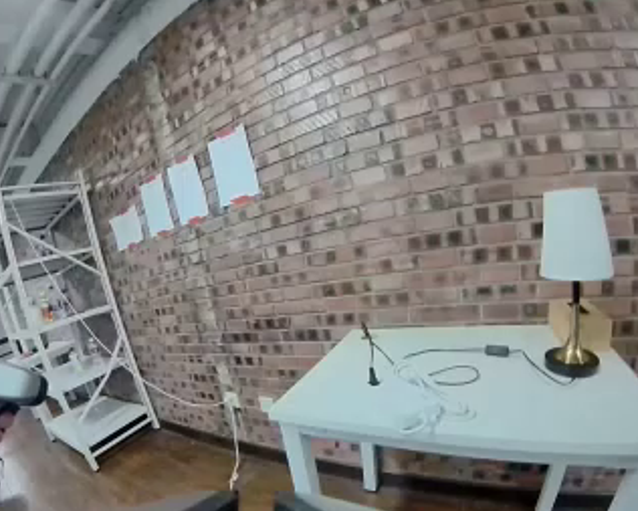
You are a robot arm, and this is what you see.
Seen from the camera, the spot at pixel (455, 289) lies at a depth of one hundred centimetres.
In the real scene, the spot at pixel (532, 251) and the spot at pixel (348, 150) are separated by sixty-seven centimetres, point to point.
The 3D distance between the spot at pixel (418, 227) and the spot at pixel (479, 509) comes to one hundred twelve centimetres.
From where the picture was taken, the spot at pixel (418, 227) is about one hundred three centimetres away.
The camera's distance to the spot at pixel (479, 509) comes out to ninety-one centimetres.
The spot at pixel (455, 289) lies at a distance from the spot at pixel (198, 318) of about one hundred twenty-two centimetres.
